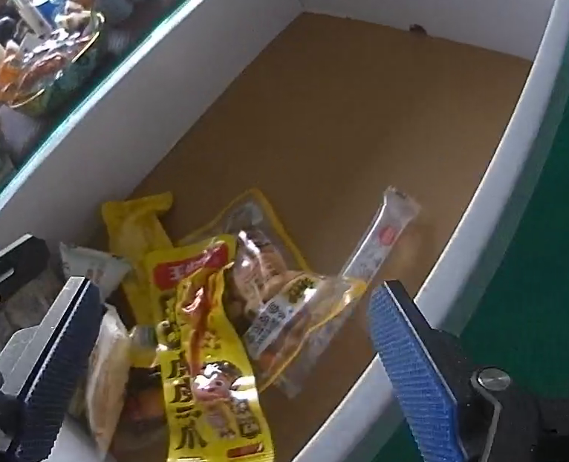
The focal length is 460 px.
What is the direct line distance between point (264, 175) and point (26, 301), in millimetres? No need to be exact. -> 226 millimetres
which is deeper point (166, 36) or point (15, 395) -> point (166, 36)
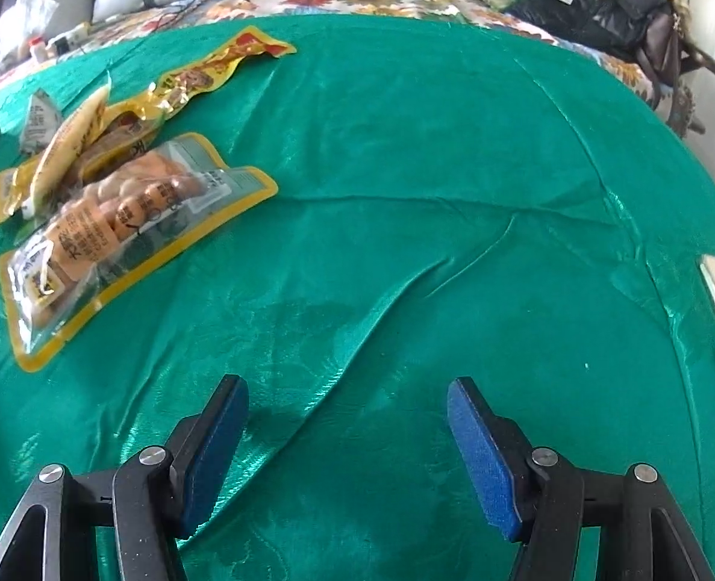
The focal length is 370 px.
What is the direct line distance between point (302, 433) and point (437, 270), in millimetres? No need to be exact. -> 89 millimetres
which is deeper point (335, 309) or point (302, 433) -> point (335, 309)
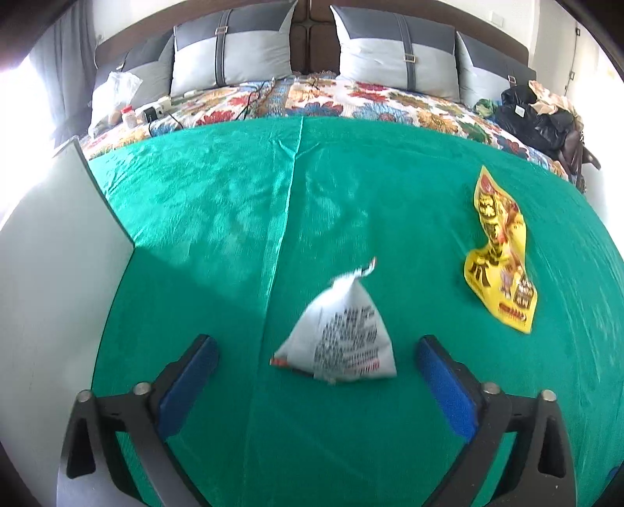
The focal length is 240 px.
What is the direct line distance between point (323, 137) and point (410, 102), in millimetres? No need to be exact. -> 626 millimetres
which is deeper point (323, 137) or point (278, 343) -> point (323, 137)
